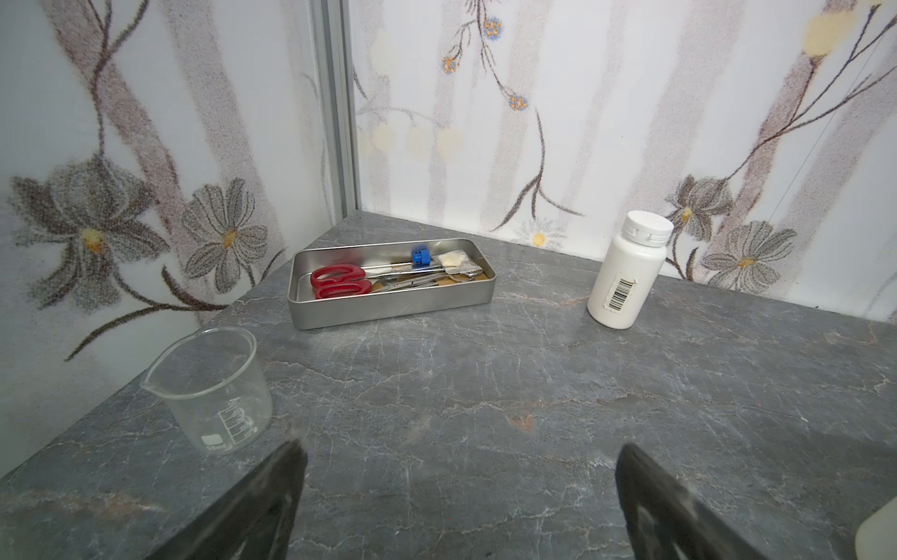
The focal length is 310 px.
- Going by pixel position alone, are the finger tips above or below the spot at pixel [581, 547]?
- above
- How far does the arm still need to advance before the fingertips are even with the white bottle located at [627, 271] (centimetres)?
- 20.9 cm
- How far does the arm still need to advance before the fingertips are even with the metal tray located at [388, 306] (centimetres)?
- 19.0 cm
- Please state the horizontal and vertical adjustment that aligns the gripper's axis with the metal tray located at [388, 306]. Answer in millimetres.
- left 63 mm, down 68 mm
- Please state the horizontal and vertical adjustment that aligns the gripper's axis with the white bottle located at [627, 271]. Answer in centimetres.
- right 16.5 cm, down 4.4 cm
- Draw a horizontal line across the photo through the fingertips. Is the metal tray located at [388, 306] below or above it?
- above
